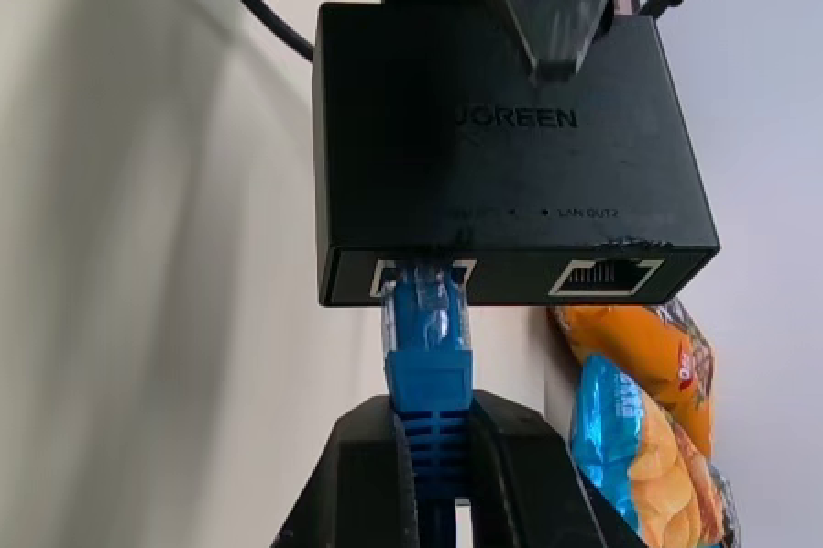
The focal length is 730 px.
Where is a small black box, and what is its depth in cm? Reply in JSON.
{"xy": [559, 191], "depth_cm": 10.2}
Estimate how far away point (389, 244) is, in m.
0.095
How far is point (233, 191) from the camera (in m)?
0.215
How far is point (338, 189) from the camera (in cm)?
9.8
